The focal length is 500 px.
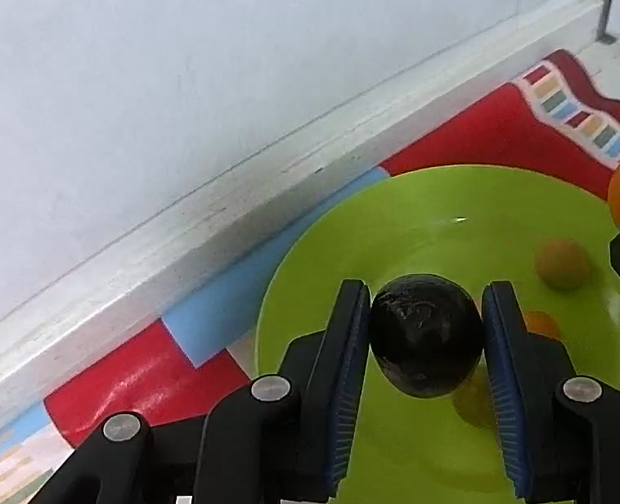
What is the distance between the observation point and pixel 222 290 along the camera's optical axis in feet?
0.880

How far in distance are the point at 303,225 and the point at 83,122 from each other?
13.6cm

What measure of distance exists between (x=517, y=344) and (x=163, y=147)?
0.603ft

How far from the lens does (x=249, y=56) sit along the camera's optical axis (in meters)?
0.220

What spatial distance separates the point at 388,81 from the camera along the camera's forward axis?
0.286m

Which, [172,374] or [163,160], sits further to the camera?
[172,374]

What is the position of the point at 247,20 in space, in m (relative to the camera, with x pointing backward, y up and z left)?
(-0.207, 0.101, 0.032)

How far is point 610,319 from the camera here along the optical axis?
0.738 ft

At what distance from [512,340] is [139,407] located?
207mm

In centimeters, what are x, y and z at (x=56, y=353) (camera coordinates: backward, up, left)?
(-23.5, -5.6, 13.3)

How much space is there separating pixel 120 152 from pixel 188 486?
6.66 inches

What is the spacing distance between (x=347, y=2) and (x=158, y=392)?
8.67 inches

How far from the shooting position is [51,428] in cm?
23.5

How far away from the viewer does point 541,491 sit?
0.066 metres

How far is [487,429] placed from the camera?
0.210 meters

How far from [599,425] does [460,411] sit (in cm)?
14.9

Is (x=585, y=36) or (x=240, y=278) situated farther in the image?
(x=585, y=36)

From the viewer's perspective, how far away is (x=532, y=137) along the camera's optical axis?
31.4cm

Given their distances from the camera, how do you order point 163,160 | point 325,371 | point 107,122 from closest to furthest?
point 325,371 < point 107,122 < point 163,160

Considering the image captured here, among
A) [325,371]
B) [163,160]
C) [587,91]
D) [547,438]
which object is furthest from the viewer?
[587,91]

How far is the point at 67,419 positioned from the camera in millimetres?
237

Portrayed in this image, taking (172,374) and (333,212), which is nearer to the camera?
(172,374)

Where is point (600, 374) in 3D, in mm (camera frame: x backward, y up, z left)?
(-211, -65, -137)
